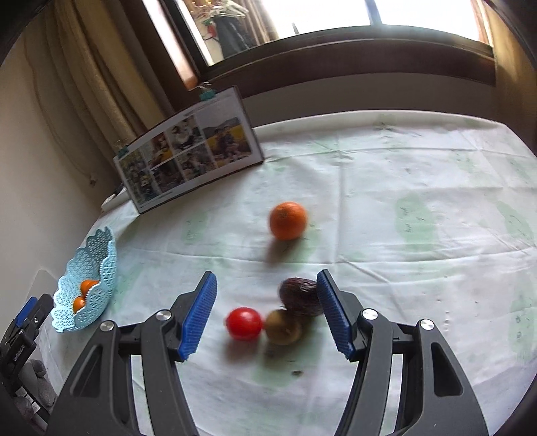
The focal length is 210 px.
1. Starting a slow upward pan at the bottom of the picture, which would a viewer see before the other: the dark wrinkled fruit at (299, 298) or the orange at (288, 220)?
the dark wrinkled fruit
2. Is the horizontal gap from the blue basket at (94, 261) to the left edge bigger than half the image width?
no
3. Does dragging the blue basket at (94, 261) leftward take it away from the middle of the image?
yes
